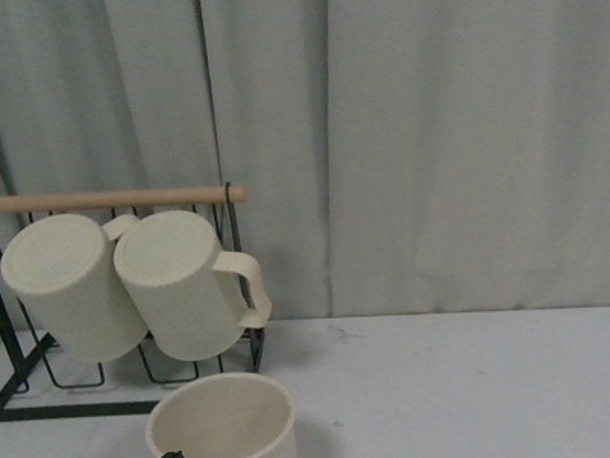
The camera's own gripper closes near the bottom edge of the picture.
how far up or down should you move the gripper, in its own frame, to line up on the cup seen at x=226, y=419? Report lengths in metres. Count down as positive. +0.210
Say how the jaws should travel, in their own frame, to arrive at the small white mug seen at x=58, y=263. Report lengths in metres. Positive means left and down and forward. (+0.223, +0.109, +0.313)
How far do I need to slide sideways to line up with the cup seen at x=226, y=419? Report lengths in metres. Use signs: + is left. +0.105
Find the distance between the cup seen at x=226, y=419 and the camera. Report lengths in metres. 0.435
